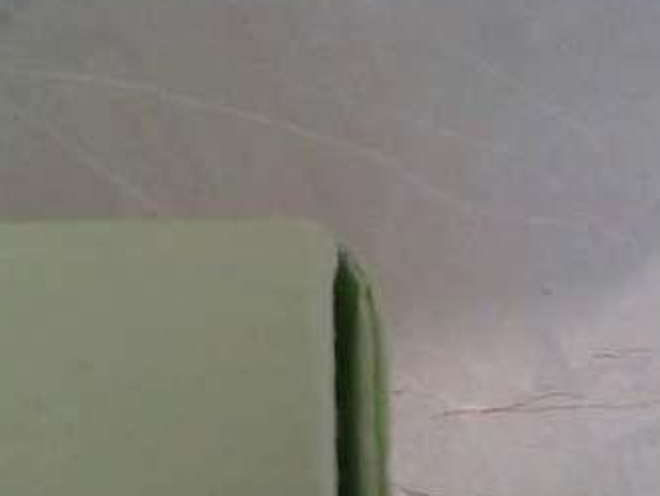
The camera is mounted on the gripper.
camera to the point at (341, 34) distance pls
I need it in inches. Reply in plain English.
That's 4.3 in.
Depth to the point at (371, 64), please. I need it in inches. Reply in plain English.
I'd say 4.4 in.
Looking at this photo, what's the depth of the point at (513, 166) (inches)? Reply in plain English.
Depth: 4.7 in.
Camera-to-point at (28, 210) range (inches)? Reply in plain English.
About 4.3 in.
Identify the one closer to the camera: the point at (453, 443) or the point at (226, 4). Reply in plain English.
The point at (226, 4) is the nearer one.
